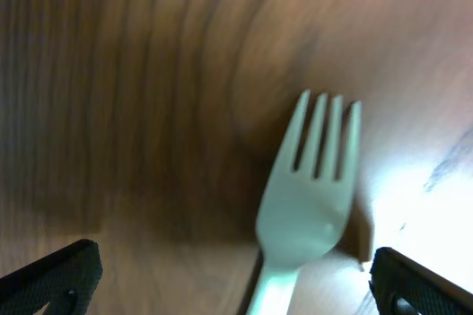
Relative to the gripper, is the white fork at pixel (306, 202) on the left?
Nope

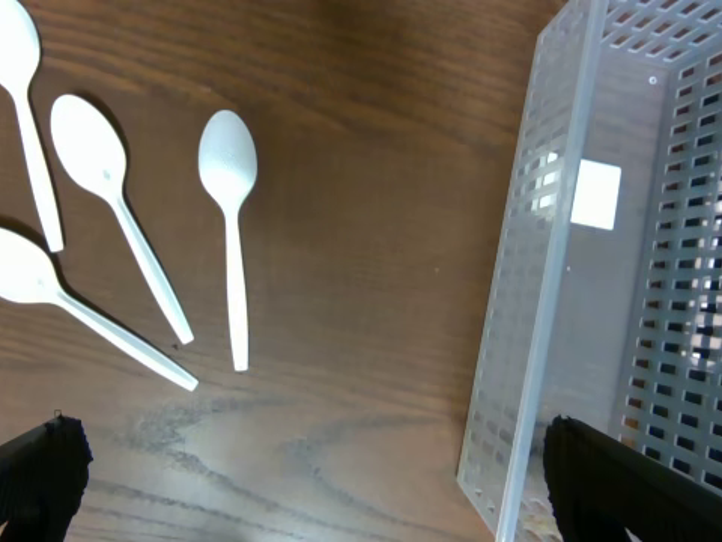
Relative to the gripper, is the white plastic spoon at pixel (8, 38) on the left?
Yep

